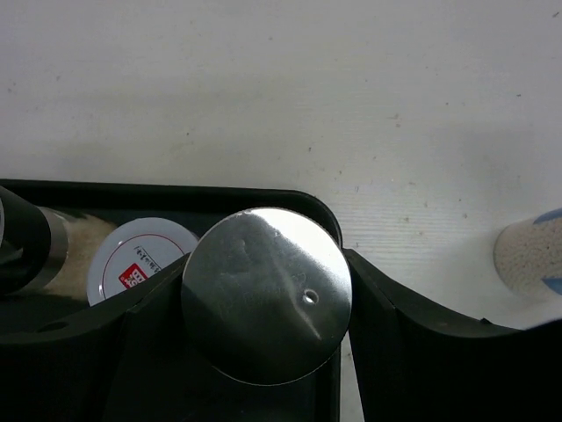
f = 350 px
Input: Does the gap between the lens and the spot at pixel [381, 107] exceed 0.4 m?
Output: no
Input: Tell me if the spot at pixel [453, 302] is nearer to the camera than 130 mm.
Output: no
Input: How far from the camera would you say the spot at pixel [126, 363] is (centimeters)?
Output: about 7.7 cm
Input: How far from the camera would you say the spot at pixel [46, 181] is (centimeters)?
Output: about 25.9 cm
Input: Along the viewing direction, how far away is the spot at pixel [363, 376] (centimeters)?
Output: about 10.7 cm
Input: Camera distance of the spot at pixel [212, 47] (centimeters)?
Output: about 30.7 cm
